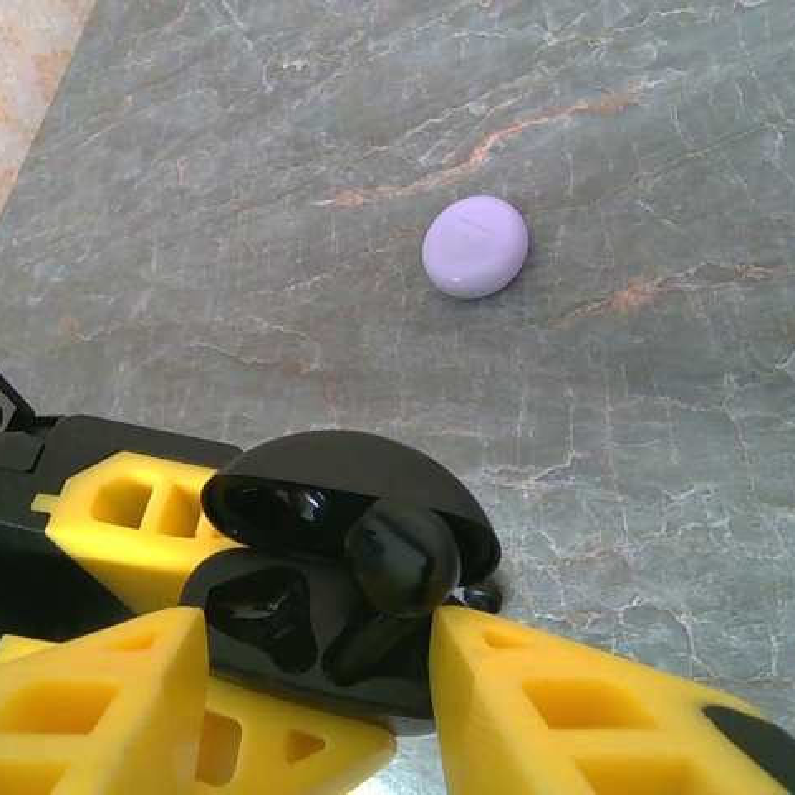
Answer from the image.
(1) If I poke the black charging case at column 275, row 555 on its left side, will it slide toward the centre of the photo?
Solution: Yes
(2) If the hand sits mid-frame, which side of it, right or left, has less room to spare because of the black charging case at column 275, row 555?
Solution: Left
